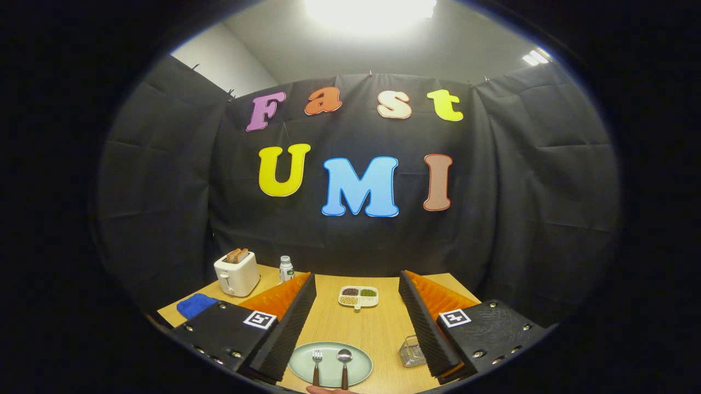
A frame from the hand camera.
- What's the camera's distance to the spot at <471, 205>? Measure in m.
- About 0.751 m
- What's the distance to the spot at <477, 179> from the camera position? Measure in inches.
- About 29.1 in
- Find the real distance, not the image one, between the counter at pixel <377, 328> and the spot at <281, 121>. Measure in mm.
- About 1209 mm
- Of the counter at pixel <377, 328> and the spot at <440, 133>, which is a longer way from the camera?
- The spot at <440, 133>
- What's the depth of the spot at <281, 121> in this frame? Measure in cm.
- About 88.0 cm
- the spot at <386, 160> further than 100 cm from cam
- No
